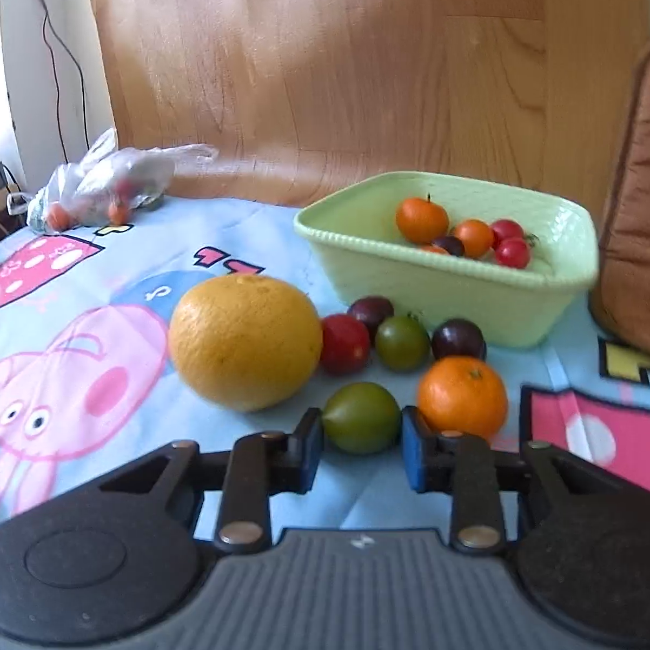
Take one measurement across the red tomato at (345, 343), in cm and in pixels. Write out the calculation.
True size ≈ 2.8 cm
Opposite edges: (345, 374), (346, 314)
Size in the image = √((346 − 345)² + (374 − 314)²) = 60 px
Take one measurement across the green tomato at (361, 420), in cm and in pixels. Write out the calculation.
True size ≈ 2.6 cm
Opposite edges: (361, 382), (361, 454)
Size in the image = 454 − 382 = 72 px
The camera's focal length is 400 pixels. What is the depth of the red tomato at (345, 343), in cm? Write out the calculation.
Distance = focal length × true size ÷ size in the image = 400 × 2.8 ÷ 60 = 18.7 cm
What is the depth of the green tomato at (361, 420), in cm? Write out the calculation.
Distance = focal length × true size ÷ size in the image = 400 × 2.6 ÷ 72 = 14.4 cm
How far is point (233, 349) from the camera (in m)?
0.138
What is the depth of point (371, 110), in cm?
35.8
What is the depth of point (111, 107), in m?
0.534
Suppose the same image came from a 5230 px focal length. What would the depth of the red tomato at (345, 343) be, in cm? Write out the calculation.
Distance = focal length × true size ÷ size in the image = 5230 × 2.8 ÷ 60 = 244.1 cm
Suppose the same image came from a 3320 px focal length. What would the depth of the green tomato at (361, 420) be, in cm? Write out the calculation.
Distance = focal length × true size ÷ size in the image = 3320 × 2.6 ÷ 72 = 119.9 cm
